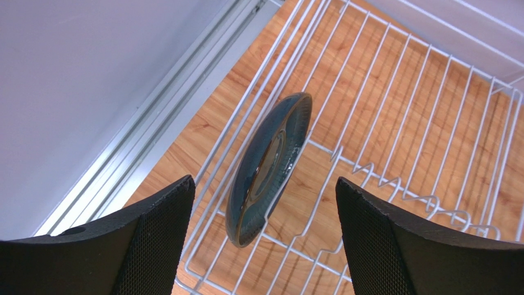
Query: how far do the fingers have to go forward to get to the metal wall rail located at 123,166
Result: 0.096 m.
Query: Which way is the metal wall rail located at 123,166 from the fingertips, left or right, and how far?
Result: Left by 0.163 m.
